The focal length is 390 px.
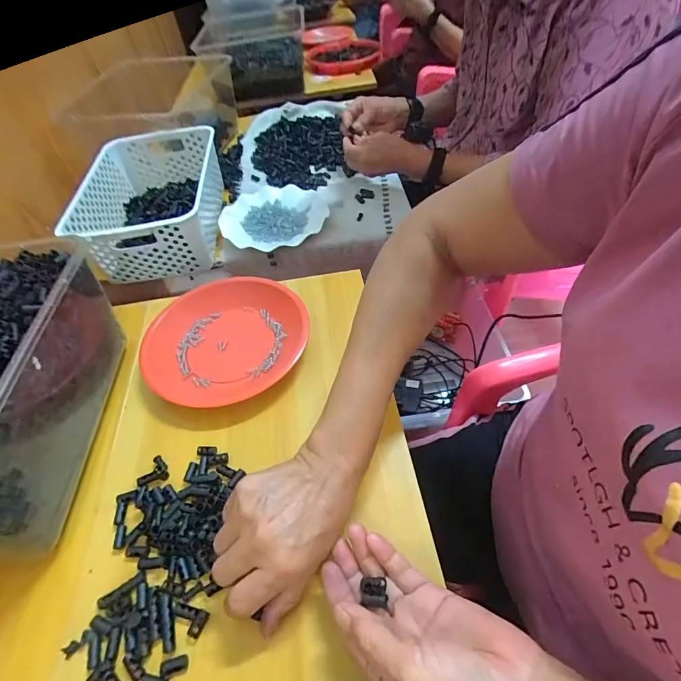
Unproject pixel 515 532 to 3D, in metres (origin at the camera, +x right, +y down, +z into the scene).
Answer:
(0.175, 0.193, 0.388)

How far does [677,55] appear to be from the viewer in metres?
0.20

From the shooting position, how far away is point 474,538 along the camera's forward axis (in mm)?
436

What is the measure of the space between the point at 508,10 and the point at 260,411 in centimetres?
63.4

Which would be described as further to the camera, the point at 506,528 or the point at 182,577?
the point at 506,528

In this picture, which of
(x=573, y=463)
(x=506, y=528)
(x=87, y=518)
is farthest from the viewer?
(x=506, y=528)

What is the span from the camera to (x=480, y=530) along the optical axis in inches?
17.30

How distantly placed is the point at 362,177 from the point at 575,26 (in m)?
0.36

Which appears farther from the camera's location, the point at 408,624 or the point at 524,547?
the point at 524,547

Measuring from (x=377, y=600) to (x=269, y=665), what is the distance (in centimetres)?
9.3

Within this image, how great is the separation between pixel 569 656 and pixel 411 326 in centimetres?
28.0

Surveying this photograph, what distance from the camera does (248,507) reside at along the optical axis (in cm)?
28.1

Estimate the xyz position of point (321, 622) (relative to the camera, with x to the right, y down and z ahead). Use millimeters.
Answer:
(-14, 215, 295)

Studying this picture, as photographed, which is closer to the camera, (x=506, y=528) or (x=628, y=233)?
(x=628, y=233)

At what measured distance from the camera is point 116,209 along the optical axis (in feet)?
2.31

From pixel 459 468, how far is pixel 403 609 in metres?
0.21

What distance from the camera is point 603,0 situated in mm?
445

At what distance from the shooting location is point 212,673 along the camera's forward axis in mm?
282

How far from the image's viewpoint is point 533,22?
51.7 centimetres

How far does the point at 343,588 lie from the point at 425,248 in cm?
27.5

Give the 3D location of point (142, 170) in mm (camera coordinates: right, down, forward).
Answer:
(-395, -339, 770)

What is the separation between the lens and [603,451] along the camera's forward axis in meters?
0.21

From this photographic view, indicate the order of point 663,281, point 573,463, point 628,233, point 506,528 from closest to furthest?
point 663,281
point 628,233
point 573,463
point 506,528
